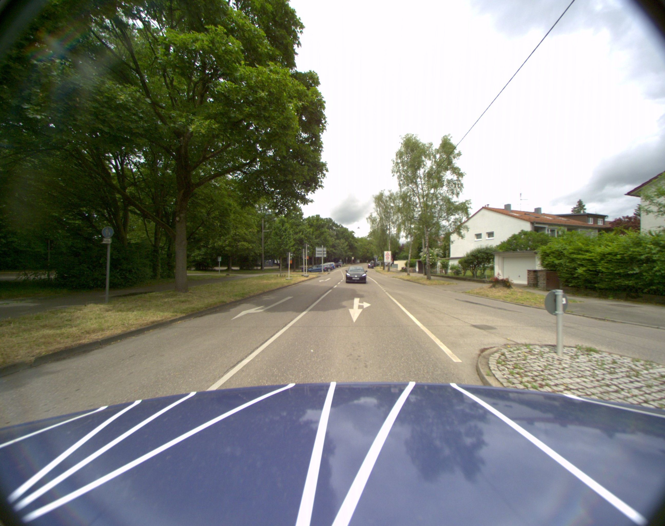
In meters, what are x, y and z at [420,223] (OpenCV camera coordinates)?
(8.78, -4.31, 23.74)

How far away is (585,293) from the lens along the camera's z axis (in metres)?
11.7

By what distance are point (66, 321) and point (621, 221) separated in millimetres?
54238

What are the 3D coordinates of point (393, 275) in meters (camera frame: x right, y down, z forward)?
(9.18, 1.50, 36.17)

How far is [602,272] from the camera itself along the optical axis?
34.2 feet

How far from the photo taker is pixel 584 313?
8296mm

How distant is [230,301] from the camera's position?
999 centimetres

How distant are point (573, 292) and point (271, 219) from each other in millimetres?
41611

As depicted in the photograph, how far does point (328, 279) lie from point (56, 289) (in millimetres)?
18952

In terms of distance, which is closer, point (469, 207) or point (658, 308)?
point (658, 308)

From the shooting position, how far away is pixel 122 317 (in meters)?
6.94

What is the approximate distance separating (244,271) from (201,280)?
53.3 ft

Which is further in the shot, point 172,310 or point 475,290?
point 475,290

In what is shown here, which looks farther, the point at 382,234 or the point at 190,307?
the point at 382,234

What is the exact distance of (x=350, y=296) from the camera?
41.3ft

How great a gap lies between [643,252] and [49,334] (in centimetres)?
1938

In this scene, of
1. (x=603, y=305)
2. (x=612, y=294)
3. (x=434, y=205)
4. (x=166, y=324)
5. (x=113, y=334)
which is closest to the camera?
(x=113, y=334)

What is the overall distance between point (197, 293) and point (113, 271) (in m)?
6.68

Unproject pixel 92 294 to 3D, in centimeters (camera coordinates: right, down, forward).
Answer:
(-1232, 150, 1192)

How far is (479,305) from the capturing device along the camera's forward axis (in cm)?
1021

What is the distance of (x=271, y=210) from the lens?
13.2 m

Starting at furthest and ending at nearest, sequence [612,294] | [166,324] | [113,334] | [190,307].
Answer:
[612,294], [190,307], [166,324], [113,334]

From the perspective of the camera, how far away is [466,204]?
19.1 meters
